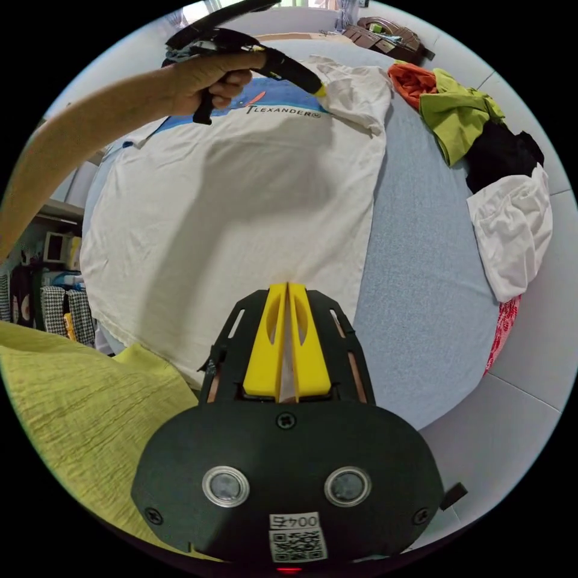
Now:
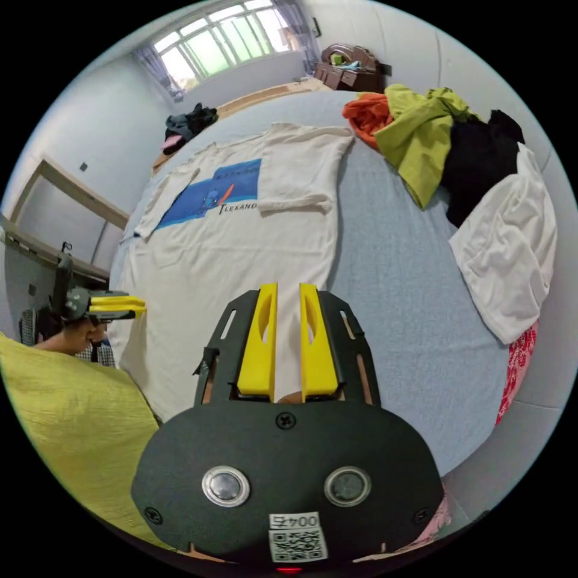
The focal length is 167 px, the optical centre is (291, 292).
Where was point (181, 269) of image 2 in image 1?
[190, 163]
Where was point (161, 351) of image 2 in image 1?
[151, 263]
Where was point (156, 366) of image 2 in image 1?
[142, 286]
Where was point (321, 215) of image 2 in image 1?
[368, 136]
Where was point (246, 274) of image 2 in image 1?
[284, 168]
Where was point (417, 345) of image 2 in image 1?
[441, 272]
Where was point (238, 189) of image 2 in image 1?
[272, 96]
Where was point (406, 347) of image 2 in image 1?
[433, 270]
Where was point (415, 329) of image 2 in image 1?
[440, 257]
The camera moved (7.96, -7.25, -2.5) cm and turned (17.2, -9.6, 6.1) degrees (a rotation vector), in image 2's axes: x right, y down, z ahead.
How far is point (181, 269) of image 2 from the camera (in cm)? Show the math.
Same point in image 1: (190, 163)
Lens distortion: too large to triangulate
Estimated depth ~ 28.9 cm
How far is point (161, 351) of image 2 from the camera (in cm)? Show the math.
Same point in image 1: (151, 263)
Lens distortion: too large to triangulate
Estimated depth ~ 25.9 cm
